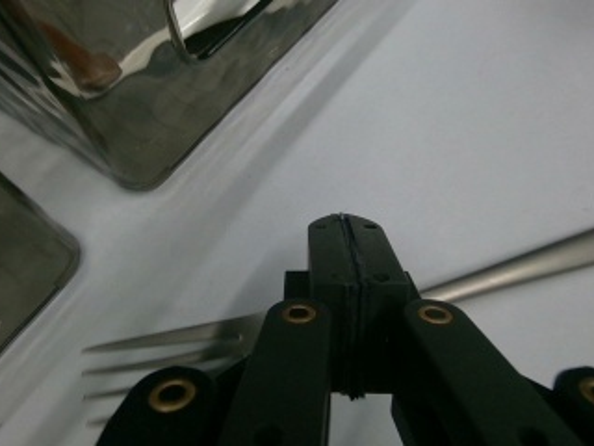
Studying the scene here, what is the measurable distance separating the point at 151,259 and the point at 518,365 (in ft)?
0.384

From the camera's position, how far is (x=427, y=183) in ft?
0.472

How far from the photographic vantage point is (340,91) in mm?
164

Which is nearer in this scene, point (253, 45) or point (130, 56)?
point (130, 56)

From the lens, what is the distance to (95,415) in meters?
0.111

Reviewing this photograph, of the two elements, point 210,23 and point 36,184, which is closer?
point 210,23

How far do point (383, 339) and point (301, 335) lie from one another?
0.068ft

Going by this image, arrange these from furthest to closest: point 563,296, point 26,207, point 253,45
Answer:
point 253,45
point 563,296
point 26,207

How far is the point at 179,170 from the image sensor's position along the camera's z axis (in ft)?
0.482

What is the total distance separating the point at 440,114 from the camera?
158 millimetres

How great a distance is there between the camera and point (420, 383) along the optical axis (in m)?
0.064

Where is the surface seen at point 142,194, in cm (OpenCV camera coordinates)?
(-5.4, -1.0, 14.2)

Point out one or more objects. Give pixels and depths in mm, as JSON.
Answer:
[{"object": "metal fork", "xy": [563, 253], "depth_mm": 126}]

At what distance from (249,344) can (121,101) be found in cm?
7.3

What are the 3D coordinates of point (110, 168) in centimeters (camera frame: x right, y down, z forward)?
(-6.1, -1.8, 13.3)

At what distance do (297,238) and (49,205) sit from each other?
87 millimetres

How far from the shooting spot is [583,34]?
179mm

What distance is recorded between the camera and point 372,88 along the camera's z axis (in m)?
0.165
